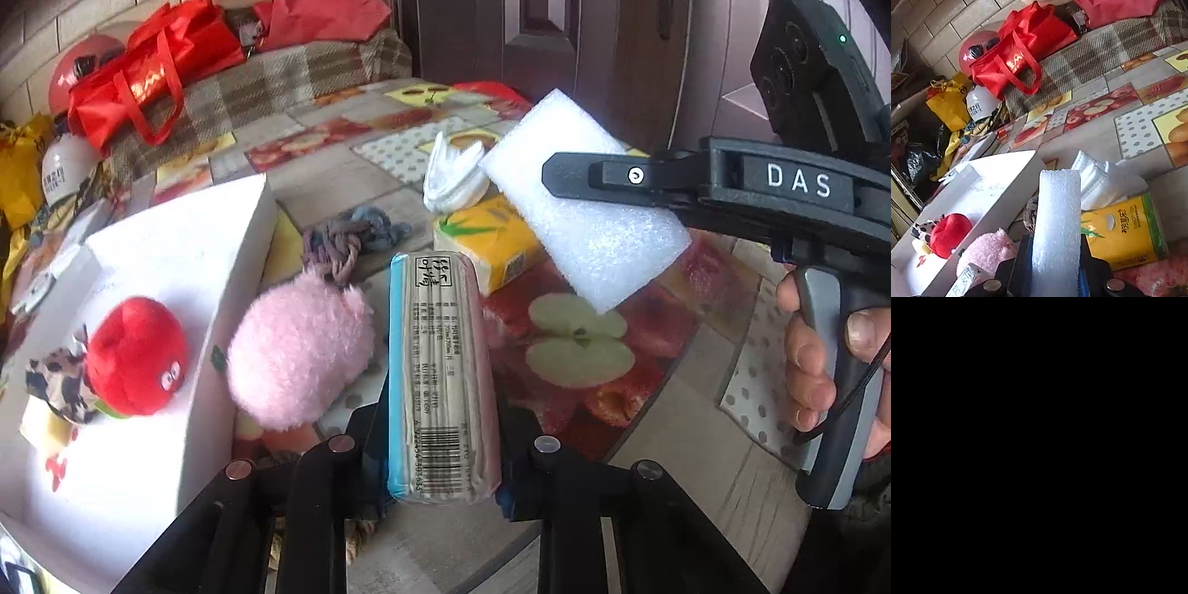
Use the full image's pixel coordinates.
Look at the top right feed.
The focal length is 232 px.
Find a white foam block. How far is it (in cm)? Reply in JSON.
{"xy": [1056, 258], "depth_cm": 8.5}
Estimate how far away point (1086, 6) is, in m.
0.578
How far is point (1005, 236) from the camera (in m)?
0.226
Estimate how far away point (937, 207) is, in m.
0.448
